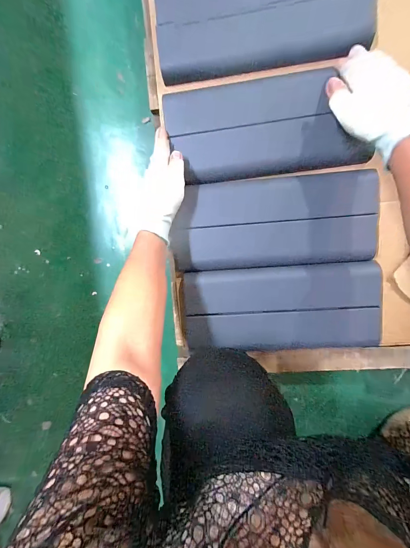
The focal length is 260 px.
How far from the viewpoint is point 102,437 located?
0.657 ft

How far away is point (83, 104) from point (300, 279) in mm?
595

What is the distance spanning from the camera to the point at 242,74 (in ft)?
1.338

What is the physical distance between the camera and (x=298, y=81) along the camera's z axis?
15.53 inches

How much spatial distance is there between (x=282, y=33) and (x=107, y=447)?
0.565m

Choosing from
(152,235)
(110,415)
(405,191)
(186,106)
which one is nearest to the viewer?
(110,415)

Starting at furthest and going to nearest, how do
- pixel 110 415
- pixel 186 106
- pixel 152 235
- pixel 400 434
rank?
1. pixel 400 434
2. pixel 186 106
3. pixel 152 235
4. pixel 110 415

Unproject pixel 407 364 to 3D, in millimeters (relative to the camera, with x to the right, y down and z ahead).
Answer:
(374, 167, 471)

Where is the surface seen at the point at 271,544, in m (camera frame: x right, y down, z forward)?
(0.044, 0.177, 0.168)

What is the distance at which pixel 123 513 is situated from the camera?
0.551ft

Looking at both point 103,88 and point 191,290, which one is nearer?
point 191,290

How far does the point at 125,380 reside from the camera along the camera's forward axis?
25.5 centimetres

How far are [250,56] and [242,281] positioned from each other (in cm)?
36.4

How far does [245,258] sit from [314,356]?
226 mm

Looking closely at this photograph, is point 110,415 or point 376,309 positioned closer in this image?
point 110,415

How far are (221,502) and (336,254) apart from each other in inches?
14.46

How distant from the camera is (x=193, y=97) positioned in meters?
0.421

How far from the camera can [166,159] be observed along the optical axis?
397mm

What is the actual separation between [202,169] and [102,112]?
0.330 metres

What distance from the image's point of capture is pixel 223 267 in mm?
440

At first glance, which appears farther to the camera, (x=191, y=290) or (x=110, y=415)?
(x=191, y=290)

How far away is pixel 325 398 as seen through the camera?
23.21 inches

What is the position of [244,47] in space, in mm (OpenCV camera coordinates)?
(62, -357, 403)
